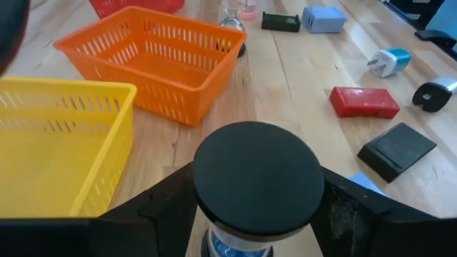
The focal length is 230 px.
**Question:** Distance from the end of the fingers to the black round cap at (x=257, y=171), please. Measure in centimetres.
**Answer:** 3.3 cm

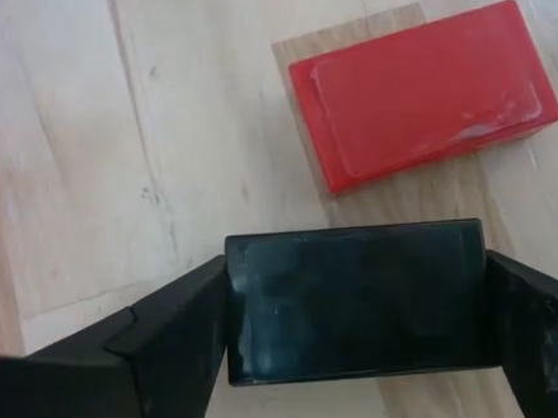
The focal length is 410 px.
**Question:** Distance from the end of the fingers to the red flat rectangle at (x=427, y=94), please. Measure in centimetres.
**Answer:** 4.9 cm

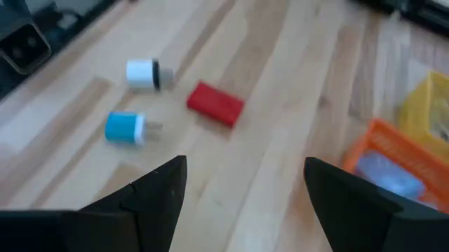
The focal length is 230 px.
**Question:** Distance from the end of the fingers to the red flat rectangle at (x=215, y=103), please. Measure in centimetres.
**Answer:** 16.2 cm

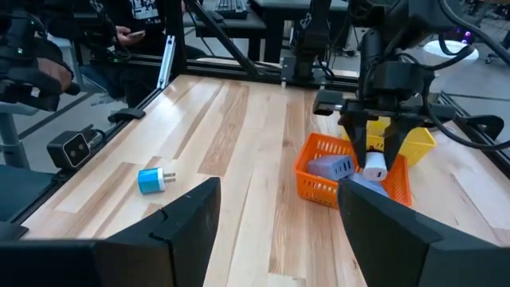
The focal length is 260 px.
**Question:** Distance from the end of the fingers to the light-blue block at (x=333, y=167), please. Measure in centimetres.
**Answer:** 29.2 cm

